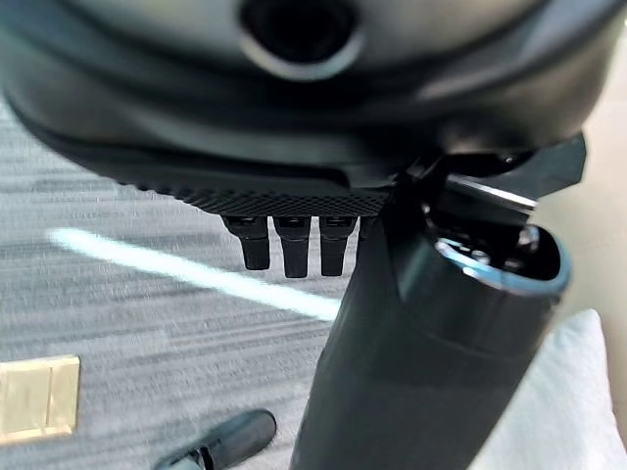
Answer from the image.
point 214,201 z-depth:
81mm
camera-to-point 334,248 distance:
150mm
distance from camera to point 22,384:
482mm
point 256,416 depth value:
520mm
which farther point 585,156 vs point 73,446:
point 73,446
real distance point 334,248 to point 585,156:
101mm
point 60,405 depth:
484mm
